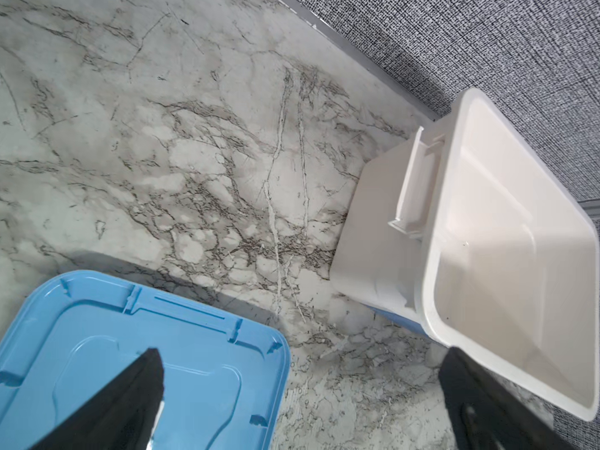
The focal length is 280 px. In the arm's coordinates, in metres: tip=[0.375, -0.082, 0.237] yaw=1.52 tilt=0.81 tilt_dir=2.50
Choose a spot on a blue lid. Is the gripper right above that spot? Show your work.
Blue lid: at (90, 320)
Where the gripper would land: (184, 293)
Offset right in the image: about -0.076 m
Offset up in the image: about -0.015 m
Image right, in the arm's axes = (cos(yaw), sin(yaw)) = (cos(1.52), sin(1.52)) = (0.051, 0.999)
Image up, in the arm's axes = (-sin(yaw), cos(yaw)) = (-0.999, 0.051)
Move = offset right * image right + offset up * image up = -0.076 * (0.051, 0.999) + (-0.015) * (-0.999, 0.051) = (0.011, -0.077) m
Goal = tip + move = (0.375, -0.082) + (0.011, -0.077) = (0.386, -0.159) m
Length of the move = sqrt(0.011^2 + (-0.077)^2) = 0.078 m
Lined up (within 0.02 m)? 0.078 >= 0.02, so no
